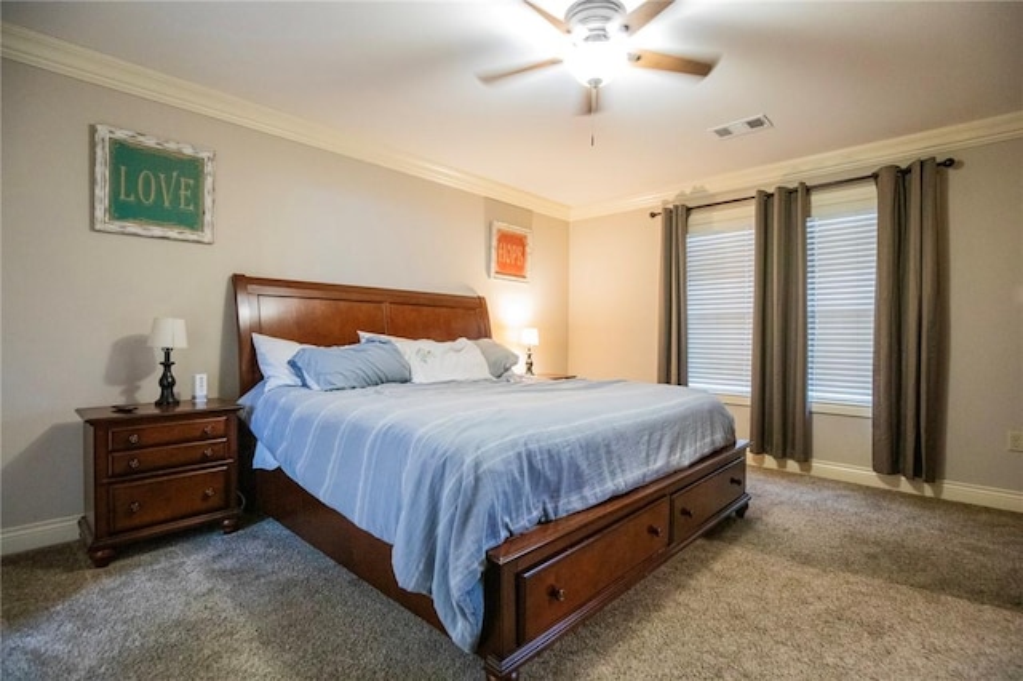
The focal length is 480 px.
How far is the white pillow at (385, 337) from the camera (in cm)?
331.6
